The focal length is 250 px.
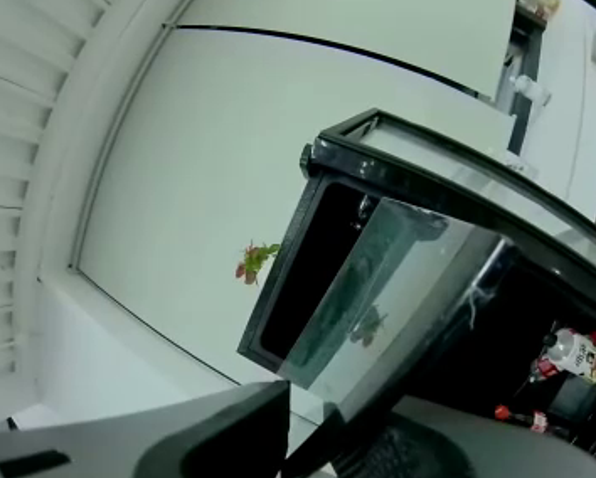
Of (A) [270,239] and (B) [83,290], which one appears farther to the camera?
(B) [83,290]

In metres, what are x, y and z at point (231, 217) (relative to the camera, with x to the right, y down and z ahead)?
(-0.314, -0.102, 1.187)

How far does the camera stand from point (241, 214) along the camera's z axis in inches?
46.24

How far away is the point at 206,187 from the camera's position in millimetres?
1230

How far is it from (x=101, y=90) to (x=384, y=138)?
70.05 inches

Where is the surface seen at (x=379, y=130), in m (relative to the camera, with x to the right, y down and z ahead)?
(0.184, -0.253, 0.550)

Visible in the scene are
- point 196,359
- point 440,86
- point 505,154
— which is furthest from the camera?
point 196,359

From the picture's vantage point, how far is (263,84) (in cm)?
118.1

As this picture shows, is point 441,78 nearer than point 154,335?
Yes

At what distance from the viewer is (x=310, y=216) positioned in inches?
16.39

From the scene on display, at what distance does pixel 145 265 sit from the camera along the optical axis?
4.336 feet

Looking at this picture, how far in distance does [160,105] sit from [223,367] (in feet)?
5.02

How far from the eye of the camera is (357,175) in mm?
364

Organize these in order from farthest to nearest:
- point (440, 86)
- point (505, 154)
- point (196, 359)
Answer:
point (196, 359)
point (440, 86)
point (505, 154)

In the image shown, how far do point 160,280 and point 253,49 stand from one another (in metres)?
1.34

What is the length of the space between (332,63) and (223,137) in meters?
0.64

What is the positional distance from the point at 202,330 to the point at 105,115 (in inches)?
58.86

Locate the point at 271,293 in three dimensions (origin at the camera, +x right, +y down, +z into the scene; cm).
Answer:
(-4.6, 9.4, 42.8)

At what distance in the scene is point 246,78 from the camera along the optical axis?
120.7cm

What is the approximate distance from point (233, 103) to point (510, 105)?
1.39m

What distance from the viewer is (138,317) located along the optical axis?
4.381 feet

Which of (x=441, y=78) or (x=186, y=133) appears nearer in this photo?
(x=441, y=78)

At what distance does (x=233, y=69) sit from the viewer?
1231mm
